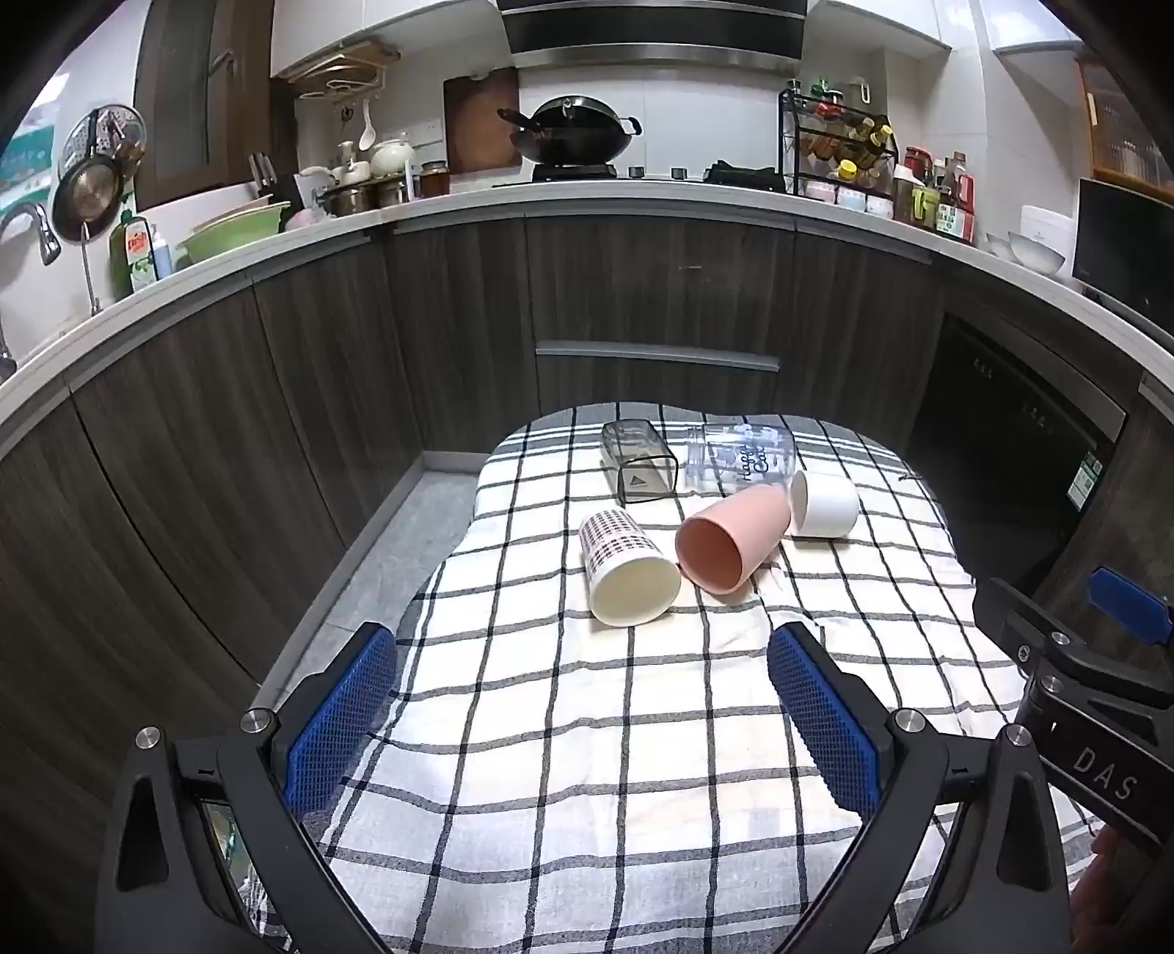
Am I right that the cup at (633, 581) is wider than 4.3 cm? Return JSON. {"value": true}
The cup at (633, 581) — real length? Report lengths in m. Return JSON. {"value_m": 0.10}
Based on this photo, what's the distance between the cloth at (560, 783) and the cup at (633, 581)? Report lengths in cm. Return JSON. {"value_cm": 16}
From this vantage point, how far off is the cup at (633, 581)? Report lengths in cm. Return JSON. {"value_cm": 34}
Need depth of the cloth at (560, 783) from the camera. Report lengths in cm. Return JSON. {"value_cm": 26}
